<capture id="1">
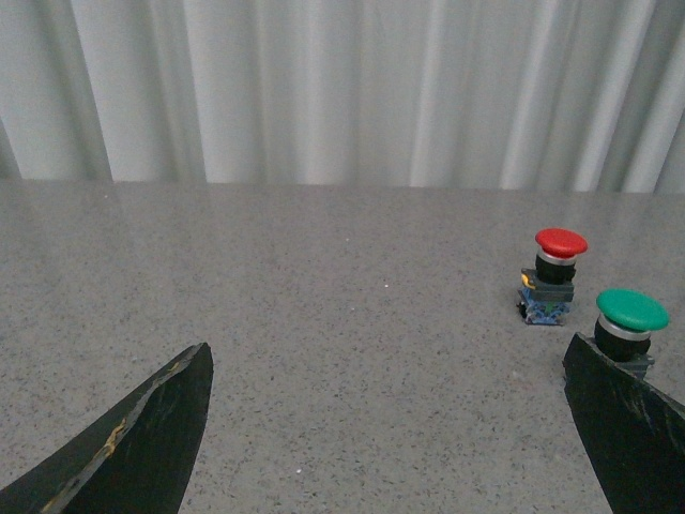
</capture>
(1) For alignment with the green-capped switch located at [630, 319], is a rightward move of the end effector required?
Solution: Yes
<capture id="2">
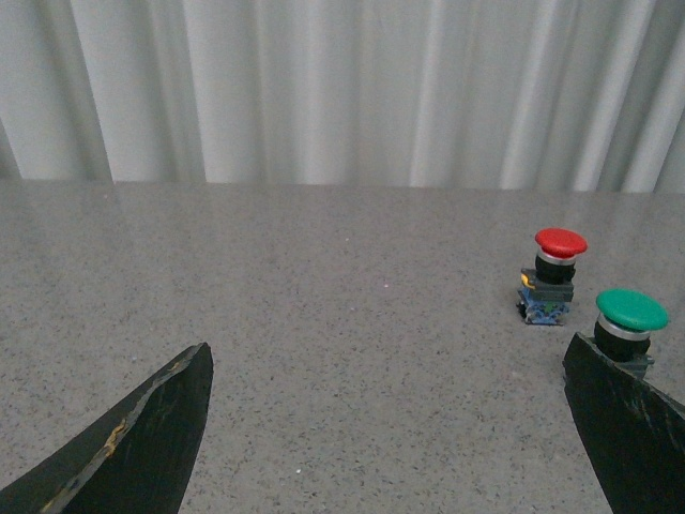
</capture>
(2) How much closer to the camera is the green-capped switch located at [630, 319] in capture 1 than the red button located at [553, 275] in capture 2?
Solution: 9.0 centimeters
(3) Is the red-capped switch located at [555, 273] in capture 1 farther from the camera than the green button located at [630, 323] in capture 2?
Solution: Yes
